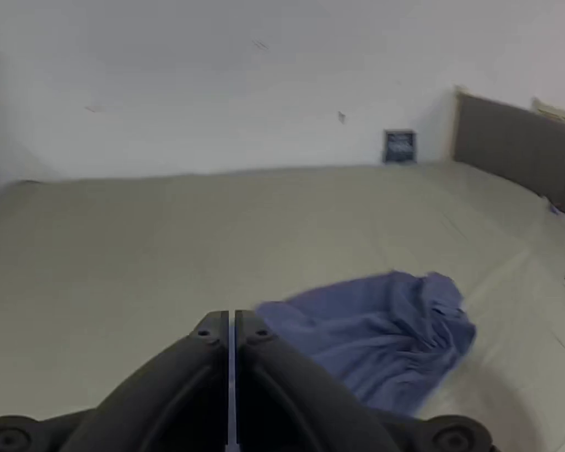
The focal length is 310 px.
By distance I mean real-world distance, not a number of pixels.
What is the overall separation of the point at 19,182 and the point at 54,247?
0.73 meters

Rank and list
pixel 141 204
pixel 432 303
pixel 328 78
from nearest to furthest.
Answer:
pixel 432 303 → pixel 141 204 → pixel 328 78

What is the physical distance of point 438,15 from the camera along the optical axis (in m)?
1.12

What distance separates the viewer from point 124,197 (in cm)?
99.3

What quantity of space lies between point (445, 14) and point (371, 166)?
82.8 centimetres

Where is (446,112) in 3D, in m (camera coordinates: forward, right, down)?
(1.338, 0.817, -0.512)

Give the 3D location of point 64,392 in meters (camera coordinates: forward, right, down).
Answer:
(0.350, -0.303, 0.264)

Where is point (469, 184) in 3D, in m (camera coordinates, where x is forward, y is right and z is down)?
(1.245, 0.834, -0.152)

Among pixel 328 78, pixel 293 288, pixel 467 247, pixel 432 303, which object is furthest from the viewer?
pixel 328 78

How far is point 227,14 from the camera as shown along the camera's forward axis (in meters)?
0.96

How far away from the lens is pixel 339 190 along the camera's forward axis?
1.16 meters

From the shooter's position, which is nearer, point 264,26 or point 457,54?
point 264,26

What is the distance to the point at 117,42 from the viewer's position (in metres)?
0.91

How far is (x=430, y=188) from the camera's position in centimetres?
119.1

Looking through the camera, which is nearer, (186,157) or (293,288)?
(293,288)

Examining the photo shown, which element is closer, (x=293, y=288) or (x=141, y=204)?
(x=293, y=288)

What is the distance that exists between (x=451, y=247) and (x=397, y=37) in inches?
35.89

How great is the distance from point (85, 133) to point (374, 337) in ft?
3.95

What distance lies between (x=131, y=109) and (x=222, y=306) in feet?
2.90

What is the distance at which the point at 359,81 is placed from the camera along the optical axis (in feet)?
3.90

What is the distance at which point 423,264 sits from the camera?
2.423ft

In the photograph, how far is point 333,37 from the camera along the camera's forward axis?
1.09 m

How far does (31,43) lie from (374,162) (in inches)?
61.76
